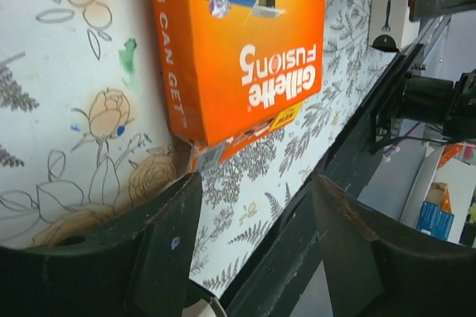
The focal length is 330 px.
How far off are the gripper fingertips from the box at column 238, row 7, in millimeters? Answer: 76 mm
